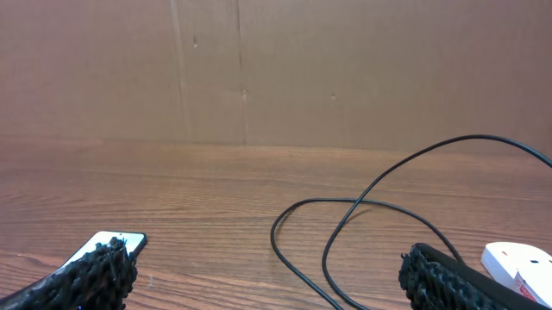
State whether the phone appears left or right of the gripper. Left.
How far should the end effector advance along its axis to be level with the phone (cm)? 20.9 centimeters.
